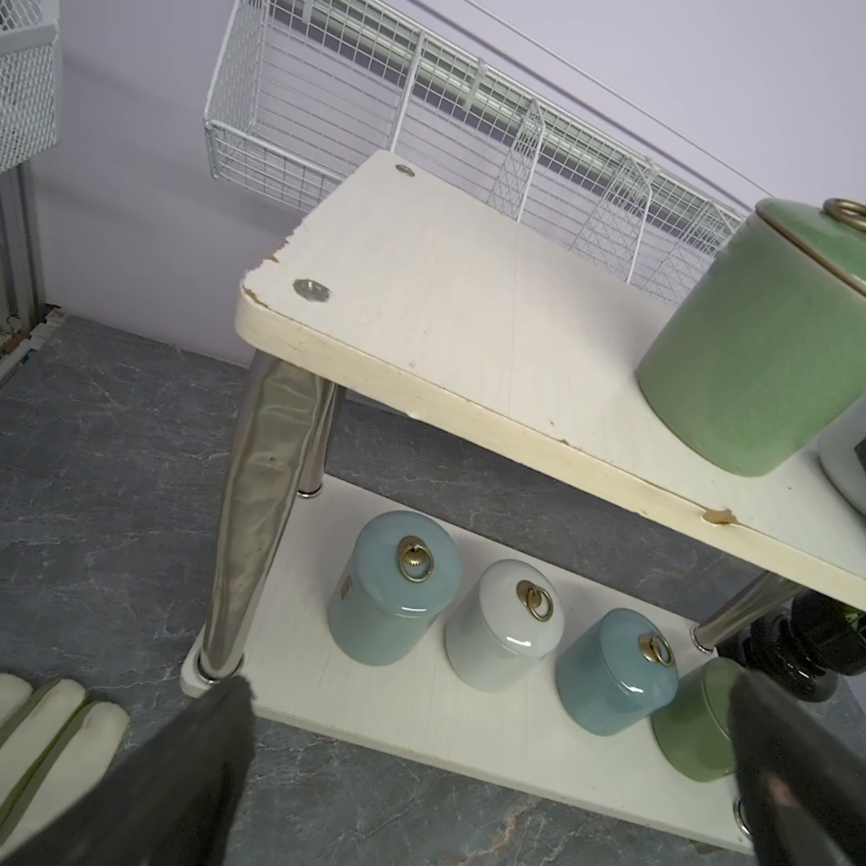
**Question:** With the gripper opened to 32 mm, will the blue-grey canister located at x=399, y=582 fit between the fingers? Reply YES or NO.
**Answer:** NO

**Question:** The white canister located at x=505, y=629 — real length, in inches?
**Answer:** Somewhere around 4 in.

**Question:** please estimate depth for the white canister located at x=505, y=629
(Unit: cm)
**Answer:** Maybe 36 cm.

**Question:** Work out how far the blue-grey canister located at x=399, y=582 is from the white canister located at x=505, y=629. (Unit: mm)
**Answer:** Around 87 mm, point to point.

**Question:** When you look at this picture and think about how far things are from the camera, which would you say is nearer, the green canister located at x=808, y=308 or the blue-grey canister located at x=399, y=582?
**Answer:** Going with the green canister.

